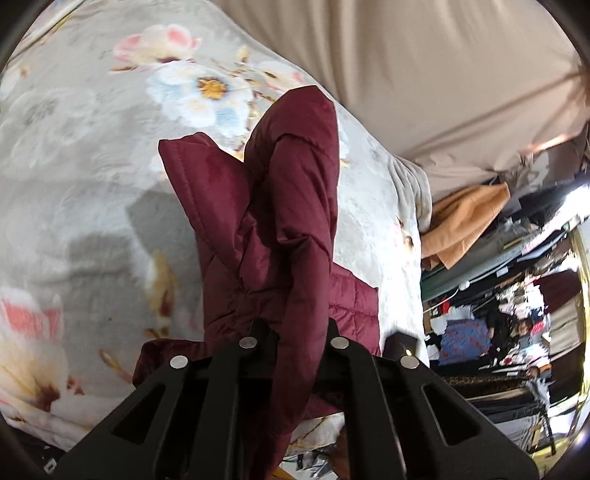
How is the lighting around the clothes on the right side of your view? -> It is uneven, with a very bright, washed-out patch near the right edge and dark areas among the clothes.
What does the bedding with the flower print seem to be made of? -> Soft fabric
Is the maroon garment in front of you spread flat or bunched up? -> Bunched up
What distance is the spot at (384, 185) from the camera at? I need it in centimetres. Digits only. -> 71.4
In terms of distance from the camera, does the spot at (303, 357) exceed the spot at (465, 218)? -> No.
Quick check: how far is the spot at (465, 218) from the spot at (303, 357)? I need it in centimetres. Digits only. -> 101.0
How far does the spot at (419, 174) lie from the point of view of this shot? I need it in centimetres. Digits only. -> 73.4
